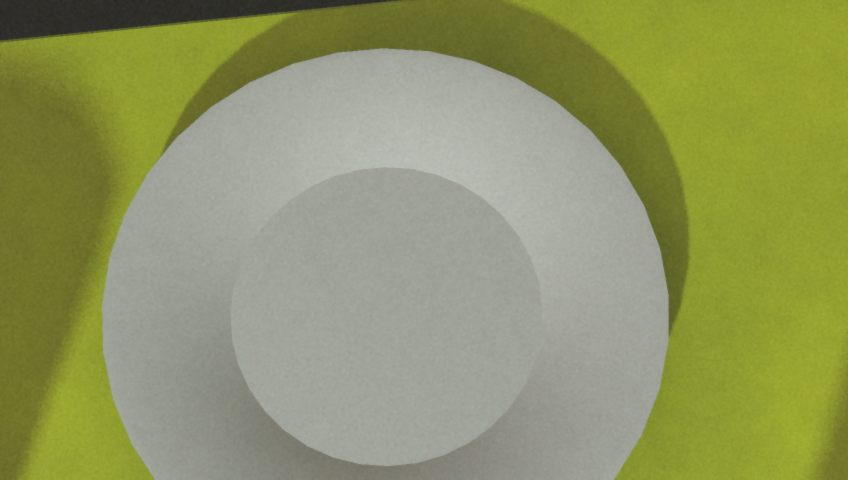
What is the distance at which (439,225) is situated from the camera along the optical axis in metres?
0.421

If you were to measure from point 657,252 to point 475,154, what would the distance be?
67 mm

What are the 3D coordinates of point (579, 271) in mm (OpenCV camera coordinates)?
(49, 10, 410)

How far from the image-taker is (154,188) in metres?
0.413

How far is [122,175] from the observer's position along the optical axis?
1.414 ft

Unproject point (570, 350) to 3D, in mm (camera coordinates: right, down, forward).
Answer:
(45, 34, 402)

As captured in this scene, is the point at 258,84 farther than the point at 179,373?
Yes

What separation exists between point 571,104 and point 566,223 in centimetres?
4.8

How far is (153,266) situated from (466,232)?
99 mm

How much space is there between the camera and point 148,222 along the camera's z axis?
410 millimetres

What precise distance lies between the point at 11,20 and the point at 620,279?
0.592 meters

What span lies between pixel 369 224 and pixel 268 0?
49.5cm

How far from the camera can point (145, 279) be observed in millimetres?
405

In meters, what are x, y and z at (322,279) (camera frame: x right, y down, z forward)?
(-0.032, 0.012, 0.415)

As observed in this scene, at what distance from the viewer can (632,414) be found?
389 millimetres

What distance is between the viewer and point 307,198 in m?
0.424

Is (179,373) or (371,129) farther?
(371,129)

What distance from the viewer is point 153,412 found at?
1.279 feet

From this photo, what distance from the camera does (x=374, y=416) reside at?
0.400m

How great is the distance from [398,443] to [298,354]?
0.042 meters
